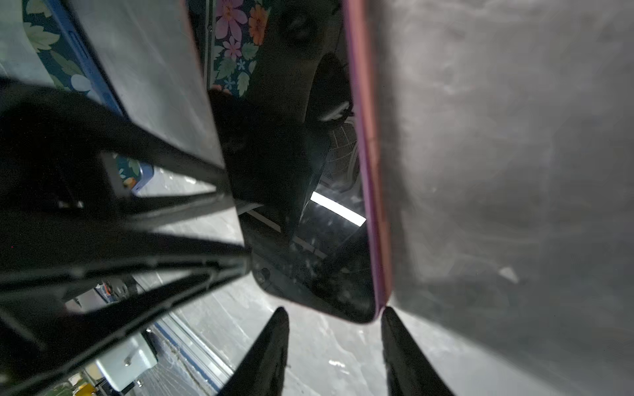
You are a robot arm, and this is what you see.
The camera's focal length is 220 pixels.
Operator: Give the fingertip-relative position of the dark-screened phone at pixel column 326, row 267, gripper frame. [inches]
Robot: 0.0 inches left, then 0.3 inches up, then 0.8 inches forward
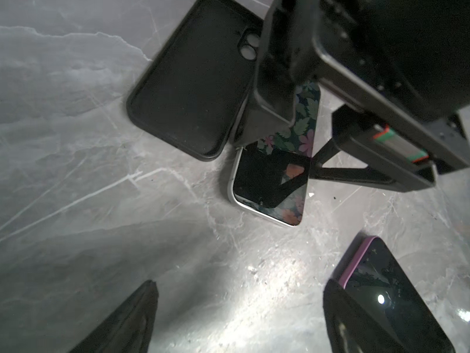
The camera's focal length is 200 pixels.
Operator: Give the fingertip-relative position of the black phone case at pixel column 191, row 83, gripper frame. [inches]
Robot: 1.6 inches left, then 3.2 inches up, then 4.8 inches forward
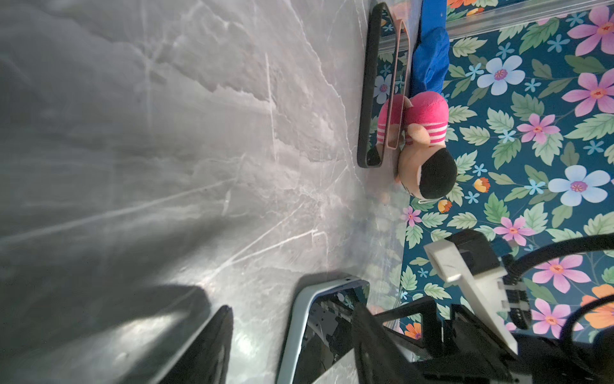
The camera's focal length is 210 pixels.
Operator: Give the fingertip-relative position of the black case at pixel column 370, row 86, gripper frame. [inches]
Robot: 3.1 inches right, then 3.2 inches up, then 6.9 inches forward
